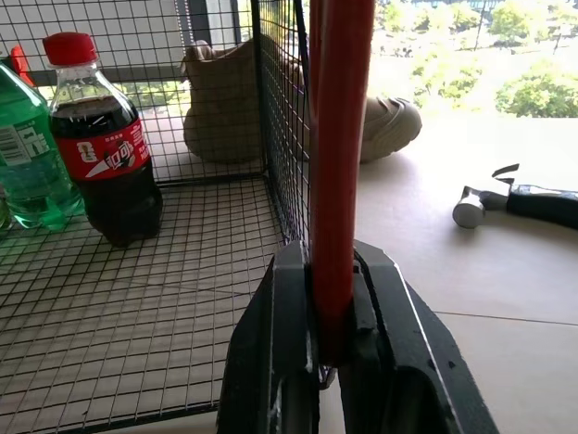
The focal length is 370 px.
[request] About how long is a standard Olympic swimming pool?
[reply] 50 metres
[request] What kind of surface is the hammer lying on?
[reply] A pale tiled floor
[request] If you stretched a string from the spot at pixel (570, 353) straight to the spot at pixel (226, 74), how long would it be in meters? Answer in JSON.
[reply] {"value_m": 0.362}
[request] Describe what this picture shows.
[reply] A black gripper holds an upright red object beside a wire mesh basket with drink bottles in it, with a hammer and a tan shoe nearby on a pale floor.
[request] What's the 3D distance the cola bottle @ (101, 144) to the spot at pixel (242, 361) in meters? Answer in JSON.
[reply] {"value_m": 0.238}
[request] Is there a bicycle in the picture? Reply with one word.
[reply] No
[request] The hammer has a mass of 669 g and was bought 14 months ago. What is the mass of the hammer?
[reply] The hammer has a mass of 669 g.
